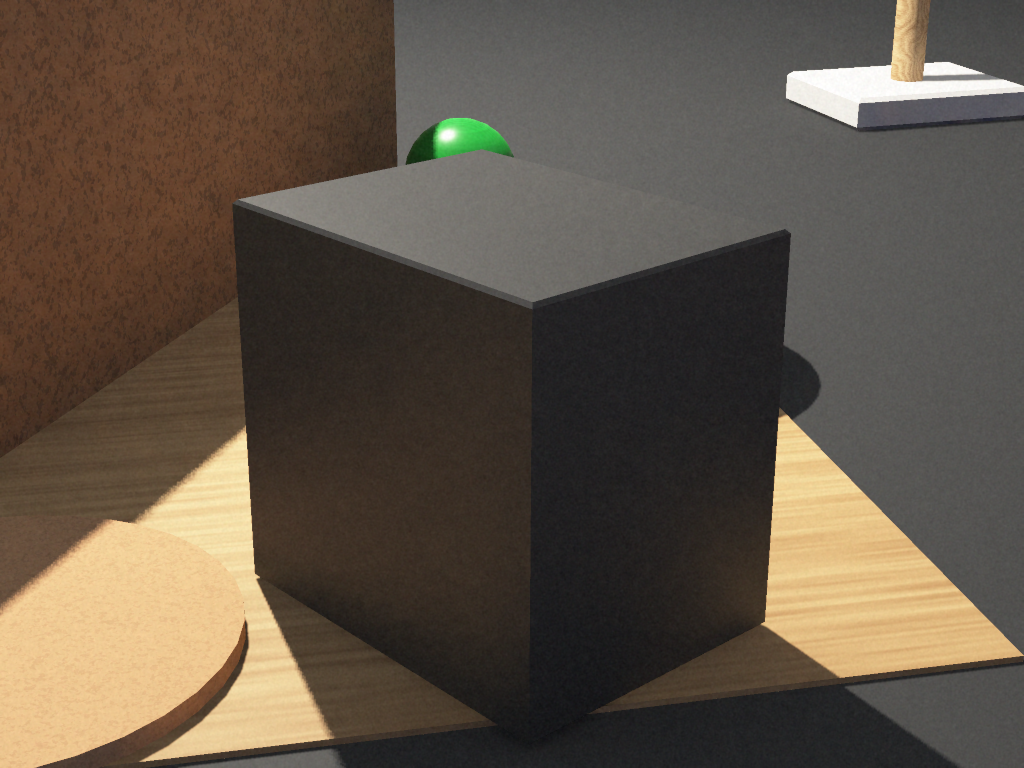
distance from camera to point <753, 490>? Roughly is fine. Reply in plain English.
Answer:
31 centimeters, roughly.
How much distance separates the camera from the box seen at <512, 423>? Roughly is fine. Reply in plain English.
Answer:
Its depth is about 27 centimeters.
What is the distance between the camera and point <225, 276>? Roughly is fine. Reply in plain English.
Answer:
I'd say 50 centimeters.
